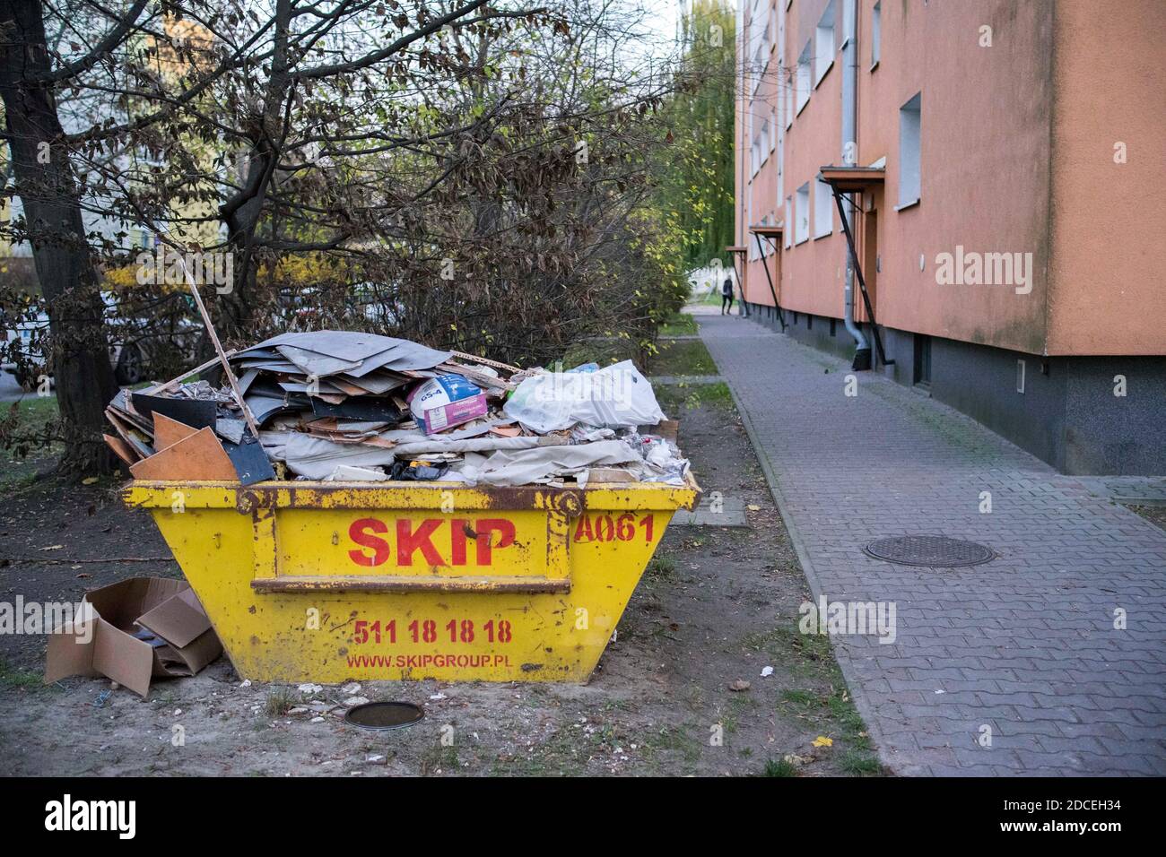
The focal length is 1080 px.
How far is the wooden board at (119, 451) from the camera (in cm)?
489.1
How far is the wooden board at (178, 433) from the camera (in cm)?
470.3
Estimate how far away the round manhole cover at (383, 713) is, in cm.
453.9
